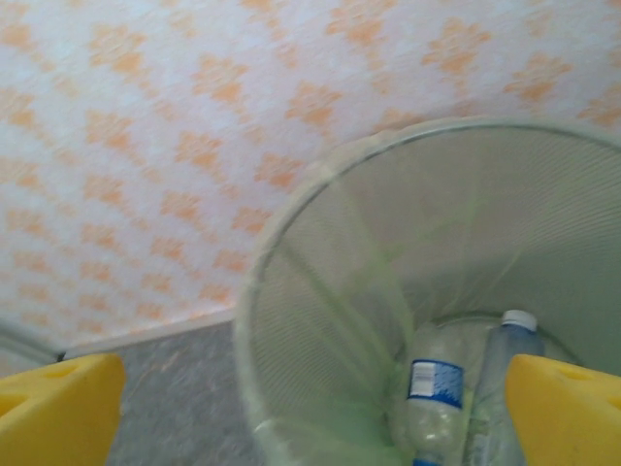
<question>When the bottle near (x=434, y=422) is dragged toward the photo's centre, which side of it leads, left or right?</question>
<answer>left</answer>
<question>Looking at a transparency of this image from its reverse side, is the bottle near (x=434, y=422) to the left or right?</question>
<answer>left</answer>
